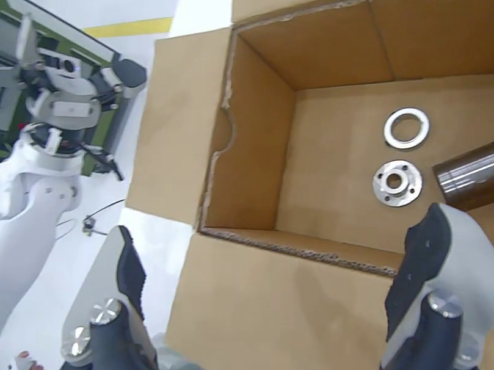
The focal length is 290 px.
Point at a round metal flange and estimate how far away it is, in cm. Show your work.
Pixel: (396, 181)
Edge pixels: (374, 192), (420, 174)
Apparent size = √((420 - 374)² + (192 - 174)²) = 49 px
Physical size ≈ 5.9 cm
Distance from the camera = focal length · physical size / apparent size = 290 · 5.9 / 49 = 34.9 cm
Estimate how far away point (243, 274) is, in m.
0.275
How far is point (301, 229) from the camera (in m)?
0.429
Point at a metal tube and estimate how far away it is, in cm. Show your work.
Pixel: (488, 174)
Edge pixels: (470, 150), (491, 203)
Apparent size = √((491 - 470)² + (203 - 150)²) = 57 px
Physical size ≈ 5.7 cm
Distance from the camera = focal length · physical size / apparent size = 290 · 5.7 / 57 = 29.0 cm
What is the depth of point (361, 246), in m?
0.375
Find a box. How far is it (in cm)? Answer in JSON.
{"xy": [469, 15], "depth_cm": 23.4}
